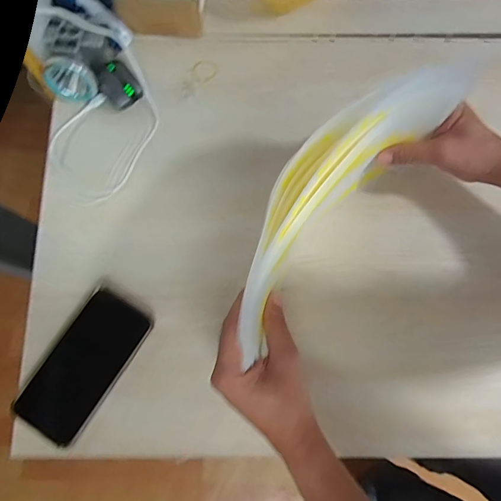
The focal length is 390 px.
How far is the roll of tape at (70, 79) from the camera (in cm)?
47.7
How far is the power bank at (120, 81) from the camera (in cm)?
49.8
